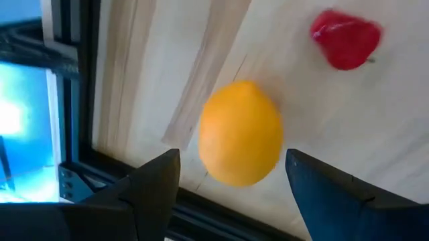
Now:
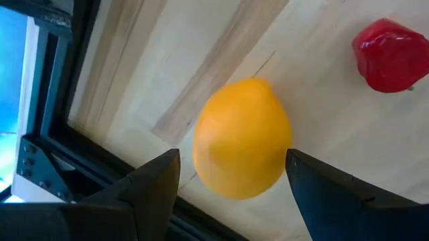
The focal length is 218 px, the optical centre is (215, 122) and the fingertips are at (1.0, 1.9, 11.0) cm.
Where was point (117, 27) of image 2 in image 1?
[115, 62]
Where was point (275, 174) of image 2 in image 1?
[273, 159]
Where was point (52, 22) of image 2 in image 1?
[64, 69]
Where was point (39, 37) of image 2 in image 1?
[57, 82]
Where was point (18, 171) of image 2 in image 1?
[61, 195]
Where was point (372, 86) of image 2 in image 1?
[335, 67]
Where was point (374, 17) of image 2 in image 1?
[320, 10]
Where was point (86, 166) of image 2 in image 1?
[113, 181]
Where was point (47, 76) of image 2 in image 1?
[69, 111]
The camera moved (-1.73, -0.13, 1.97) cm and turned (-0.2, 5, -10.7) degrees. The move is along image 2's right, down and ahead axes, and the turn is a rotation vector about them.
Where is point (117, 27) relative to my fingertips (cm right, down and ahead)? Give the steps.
Same point in image 1: (115, 62)
Lens distortion: small
With the camera's turn undone = (115, 62) rotated by (0.2, -5, 10.7) degrees = (105, 38)
Parallax in x = 105 - 117 = -12 px
Pixels from centre = 105 - 215 = -110 px
Depth = (focal length × move right - pixels from centre × move ahead) / parallax = (218 × (-1.73) - (-110) × 1.97) / (-12) = (-377.14 - (-216.7)) / (-12) = -160.44 / (-12) = 13.4 cm
Right of the camera ≈ -6.1 cm
Down from the camera ≈ -5.9 cm
From the fingertips = (right, down, depth) - fingertips = (-6.1, -5.9, 13.4) - (1.0, 1.9, 11.0) = (-7.1, -7.8, 2.4) cm
Between the fingers? no
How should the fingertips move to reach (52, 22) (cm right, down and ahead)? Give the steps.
Same point in image 1: (64, 69)
Lens distortion: small
With the camera's turn undone = (64, 69) rotated by (0.2, -5, 10.7) degrees = (48, 34)
Parallax in y = 34 - 22 = 12 px
Pixels from centre = 34 - 122 = -88 px
Depth = (focal length × move down - pixels from centre × move ahead) / parallax = (218 × (-0.13) - (-88) × 1.97) / 12 = (-28.34 - (-173.36)) / 12 = 145.02 / 12 = 12.1 cm
Right of the camera ≈ -9.2 cm
Down from the camera ≈ -5.6 cm
From the fingertips = (right, down, depth) - fingertips = (-9.2, -5.6, 12.1) - (1.0, 1.9, 11.0) = (-10.2, -7.5, 1.1) cm
Between the fingers? no
